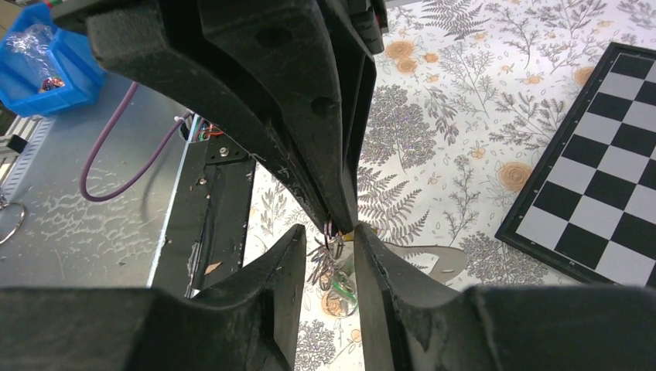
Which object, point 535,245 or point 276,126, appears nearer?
point 276,126

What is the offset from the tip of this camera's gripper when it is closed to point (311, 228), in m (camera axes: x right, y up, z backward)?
(-0.024, -0.030, -0.267)

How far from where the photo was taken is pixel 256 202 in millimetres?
455

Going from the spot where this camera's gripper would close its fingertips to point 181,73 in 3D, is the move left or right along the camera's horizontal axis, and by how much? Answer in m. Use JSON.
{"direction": "left", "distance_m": 0.036}

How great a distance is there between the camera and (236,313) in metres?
0.046

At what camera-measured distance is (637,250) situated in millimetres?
303

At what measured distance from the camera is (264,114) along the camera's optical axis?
0.348 feet

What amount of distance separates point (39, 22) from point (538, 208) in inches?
37.78

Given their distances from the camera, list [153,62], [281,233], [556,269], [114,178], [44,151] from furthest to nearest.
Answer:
1. [44,151]
2. [114,178]
3. [281,233]
4. [556,269]
5. [153,62]

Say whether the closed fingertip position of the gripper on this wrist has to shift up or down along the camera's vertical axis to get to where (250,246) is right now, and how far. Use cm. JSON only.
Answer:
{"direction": "down", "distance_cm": 5.4}

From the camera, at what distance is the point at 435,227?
1.245 ft

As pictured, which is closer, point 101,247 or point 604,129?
point 604,129

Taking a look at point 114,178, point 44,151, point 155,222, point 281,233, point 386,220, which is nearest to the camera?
point 386,220

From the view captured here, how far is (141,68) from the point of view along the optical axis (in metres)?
0.077

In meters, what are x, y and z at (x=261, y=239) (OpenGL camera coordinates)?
(-0.088, -0.064, -0.424)

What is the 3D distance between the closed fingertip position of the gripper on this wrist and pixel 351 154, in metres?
0.036

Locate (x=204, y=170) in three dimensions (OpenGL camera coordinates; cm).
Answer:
(-19.0, 2.8, -50.2)

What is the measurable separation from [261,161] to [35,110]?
2.572 ft

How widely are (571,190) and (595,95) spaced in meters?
0.138

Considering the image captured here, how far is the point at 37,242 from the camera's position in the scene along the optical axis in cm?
51.6

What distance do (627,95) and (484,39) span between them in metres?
0.203

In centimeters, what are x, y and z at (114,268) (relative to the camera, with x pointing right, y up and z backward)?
(-29.6, -10.9, -45.3)

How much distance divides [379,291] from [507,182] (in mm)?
366

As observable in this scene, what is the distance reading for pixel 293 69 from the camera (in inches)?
3.32

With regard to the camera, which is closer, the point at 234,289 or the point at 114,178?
the point at 234,289

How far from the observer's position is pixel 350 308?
1.177ft

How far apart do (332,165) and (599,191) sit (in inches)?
13.67
